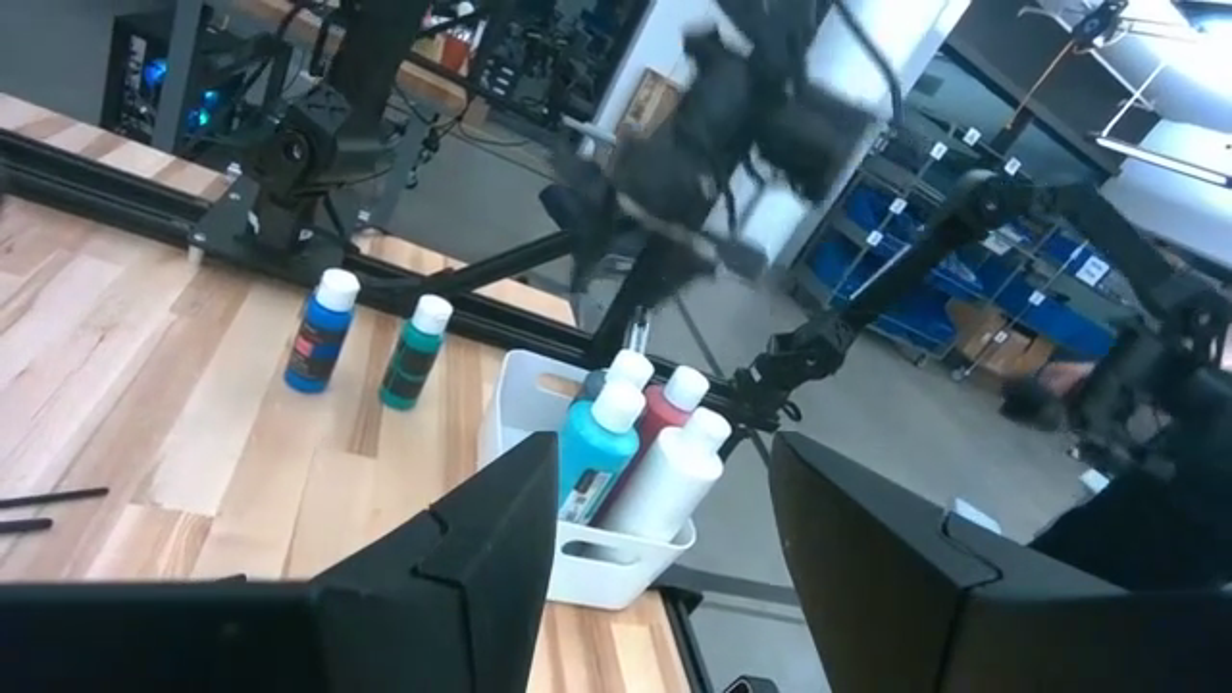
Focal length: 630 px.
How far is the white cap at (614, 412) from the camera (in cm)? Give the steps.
Real size ~ 3.0 cm
Edge pixels: (605, 428), (631, 386)
Size in pixels = sqrt((631 - 605)**2 + (428 - 386)**2) = 49 px
Depth = focal length * real size / size in pixels = 630 * 3.0 / 49 = 38.6 cm
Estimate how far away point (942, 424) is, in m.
3.917
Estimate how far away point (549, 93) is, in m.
1.787
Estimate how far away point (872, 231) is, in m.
4.336
